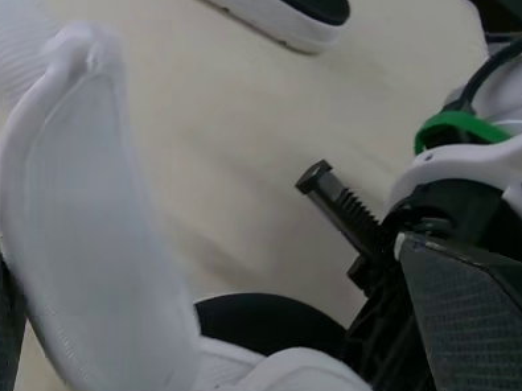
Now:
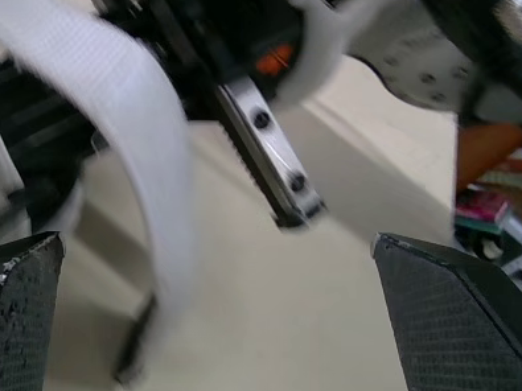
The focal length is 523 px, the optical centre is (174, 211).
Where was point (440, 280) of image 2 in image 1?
on the gripper
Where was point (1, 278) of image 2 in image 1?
on the gripper
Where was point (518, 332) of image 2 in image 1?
on the gripper
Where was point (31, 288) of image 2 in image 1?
on the gripper
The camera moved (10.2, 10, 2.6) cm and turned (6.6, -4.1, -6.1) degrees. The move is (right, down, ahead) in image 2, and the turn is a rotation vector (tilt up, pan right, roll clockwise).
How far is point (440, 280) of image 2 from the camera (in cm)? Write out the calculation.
Match in image 1: it moves with the camera, so can't triangulate
Depth by eye: about 7.9 cm
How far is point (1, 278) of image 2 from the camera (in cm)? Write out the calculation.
Match in image 1: it moves with the camera, so can't triangulate
Depth by eye: about 7.3 cm
